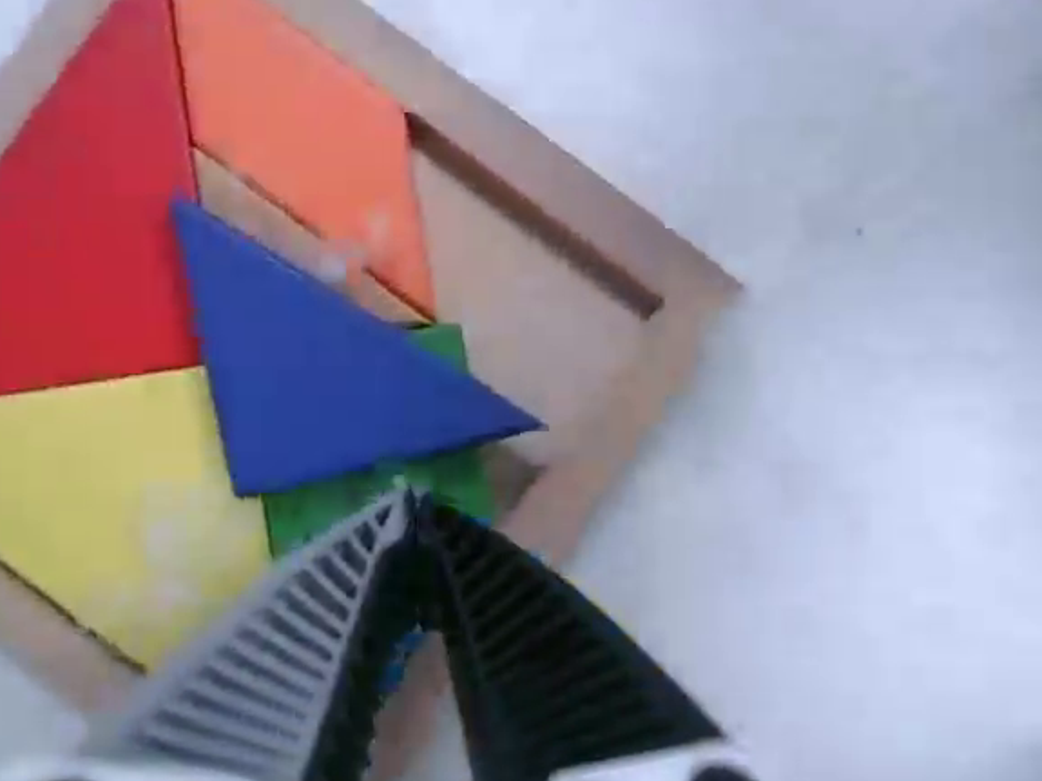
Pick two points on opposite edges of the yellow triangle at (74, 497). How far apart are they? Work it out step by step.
Physical size ~ 3.9 cm
Opposite edges: (57, 388), (96, 639)
Apparent size = sqrt((96 - 57)**2 + (639 - 388)**2) = 254 px
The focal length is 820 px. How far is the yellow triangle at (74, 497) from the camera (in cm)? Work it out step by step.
Distance = focal length * physical size / apparent size = 820 * 3.9 / 254 = 12.6 cm
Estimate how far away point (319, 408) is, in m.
0.12
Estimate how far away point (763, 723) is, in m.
0.13
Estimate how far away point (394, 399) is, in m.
0.12
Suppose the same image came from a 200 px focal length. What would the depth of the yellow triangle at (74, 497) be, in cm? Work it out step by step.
Distance = focal length * physical size / apparent size = 200 * 3.9 / 254 = 3.1 cm
